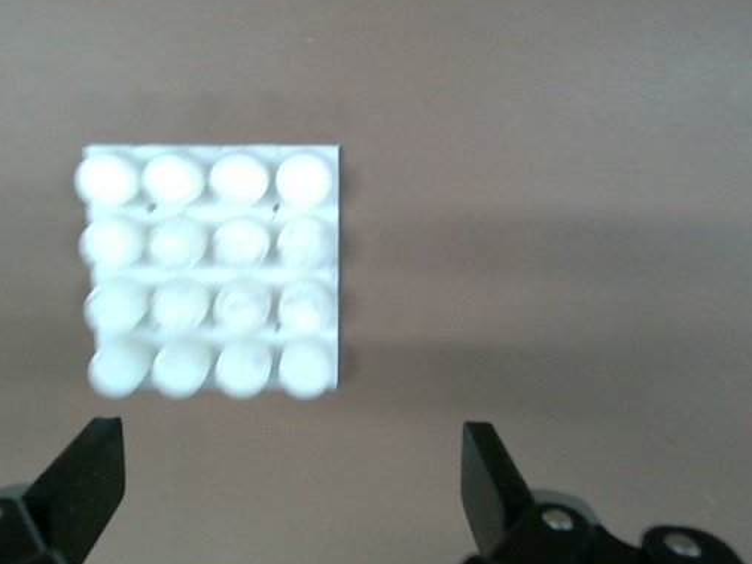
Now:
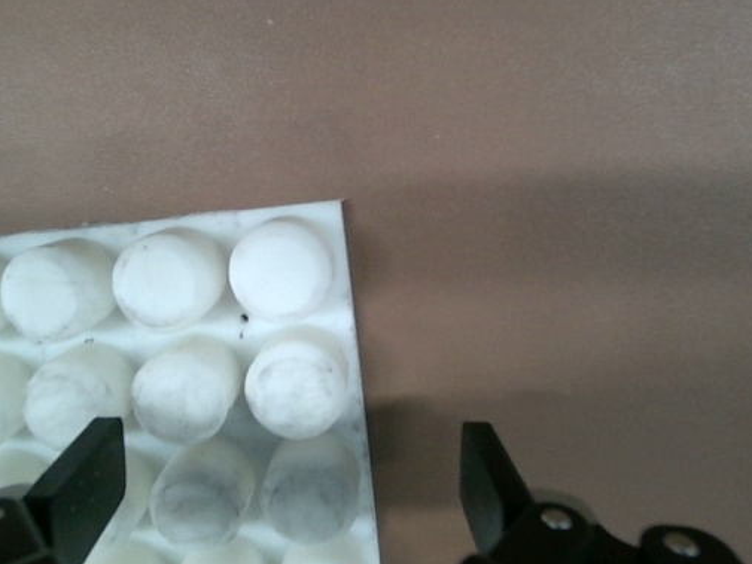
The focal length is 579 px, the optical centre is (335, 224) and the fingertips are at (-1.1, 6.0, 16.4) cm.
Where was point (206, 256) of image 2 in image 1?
[261, 168]
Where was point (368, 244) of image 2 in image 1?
[352, 174]
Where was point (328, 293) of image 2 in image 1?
[327, 197]
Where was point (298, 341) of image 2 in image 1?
[310, 219]
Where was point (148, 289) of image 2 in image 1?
[226, 183]
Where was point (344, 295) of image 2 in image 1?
[336, 199]
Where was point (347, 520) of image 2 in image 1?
[325, 323]
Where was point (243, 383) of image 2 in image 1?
[275, 241]
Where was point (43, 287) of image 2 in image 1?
[170, 176]
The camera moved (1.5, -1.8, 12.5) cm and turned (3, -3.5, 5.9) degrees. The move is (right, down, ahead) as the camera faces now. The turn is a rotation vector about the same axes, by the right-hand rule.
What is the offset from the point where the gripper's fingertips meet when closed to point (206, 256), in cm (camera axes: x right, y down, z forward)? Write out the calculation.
Same point in image 1: (261, 168)
Lens distortion: small
Without the rotation = (261, 168) rotated by (-3, 3.5, -5.9) degrees = (293, 205)
Parallax in x = 293 - 206 = 87 px
Pixels from centre = 293 - 335 = -42 px
Depth = (focal length * move right - pixels from centre * move ahead) / parallax = (579 * 1.5 - (-42) * 12.5) / 87 = (868.5 - (-525)) / 87 = 1393.5 / 87 = 16.0 cm
Right of the camera = (x - centre x) * depth / focal length = (206 - 335) * 16.0 / 579 = -3.6 cm
Down from the camera = (y - centre y) * depth / focal length = (256 - 224) * 16.0 / 579 = 0.9 cm
Offset = (right, down, depth) - fingertips = (-3.6, 0.9, 16.0) - (-1.1, 6.0, 16.4) = (-2.5, -5.1, -0.4) cm
Would the fingertips close on that exact spot? no
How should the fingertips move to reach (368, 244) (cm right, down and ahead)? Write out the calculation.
Same point in image 1: (352, 174)
Lens distortion: small
Without the rotation = (352, 174) rotated by (-3, 3.5, -5.9) degrees = (384, 201)
Parallax in y = 201 - 244 = -43 px
Pixels from centre = 201 - 224 = -23 px
Depth = (focal length * move down - pixels from centre * move ahead) / parallax = (579 * (-1.8) - (-23) * 12.5) / (-43) = (-1042.2 - (-287.5)) / (-43) = -754.7 / (-43) = 17.6 cm
Right of the camera = (x - centre x) * depth / focal length = (368 - 335) * 17.6 / 579 = 1.0 cm
Down from the camera = (y - centre y) * depth / focal length = (244 - 224) * 17.6 / 579 = 0.6 cm
Offset = (right, down, depth) - fingertips = (1.0, 0.6, 17.6) - (-1.1, 6.0, 16.4) = (2.1, -5.4, 1.2) cm
Would the fingertips close on that exact spot? no
